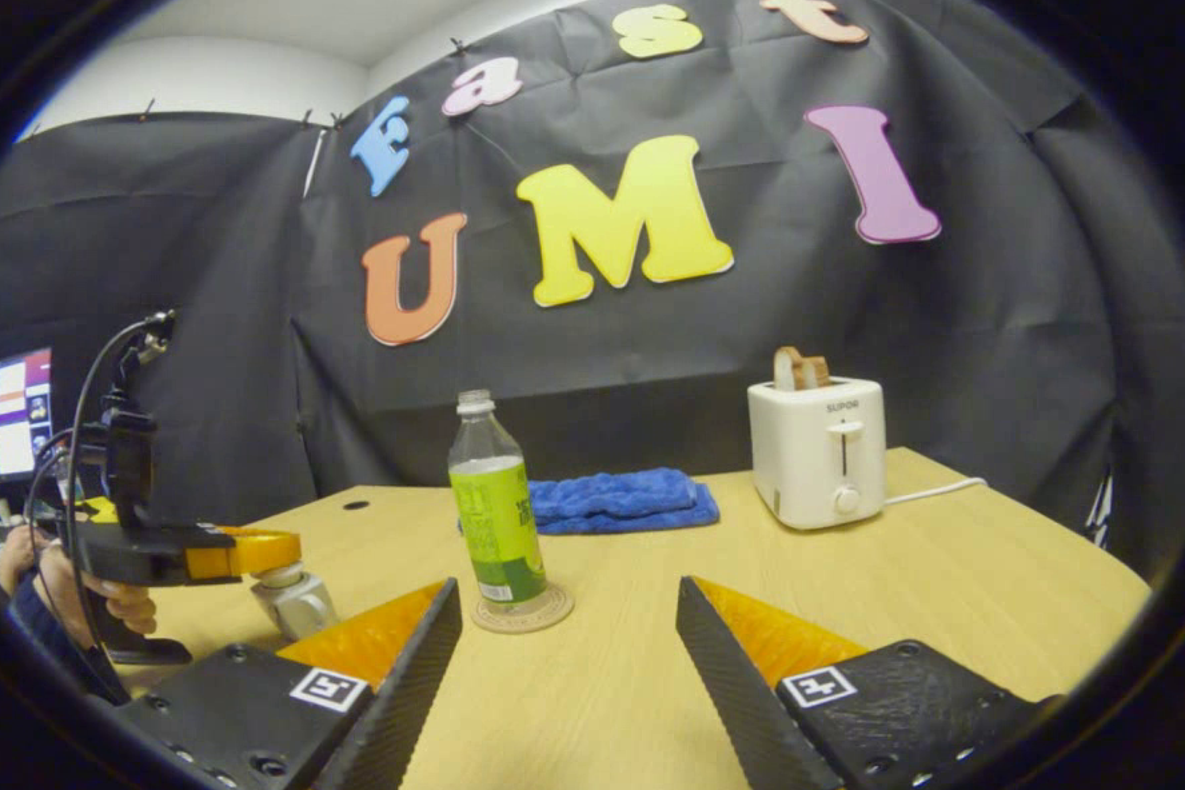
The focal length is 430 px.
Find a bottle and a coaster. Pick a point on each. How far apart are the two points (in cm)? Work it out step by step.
Bottle: at (487, 463), depth ~ 31.7 cm
Coaster: at (546, 610), depth ~ 32.8 cm
Offset in the image plane ~ 15.8 cm
Depth offset = 32.8 - 31.7 = 1.1 cm
Distance = sqrt(offset in the image plane**2 + depth offset**2) = sqrt(15.8**2 + 1.1**2) = 15.8 cm
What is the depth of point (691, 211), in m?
0.630
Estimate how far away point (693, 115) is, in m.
0.617
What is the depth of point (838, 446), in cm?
34.8
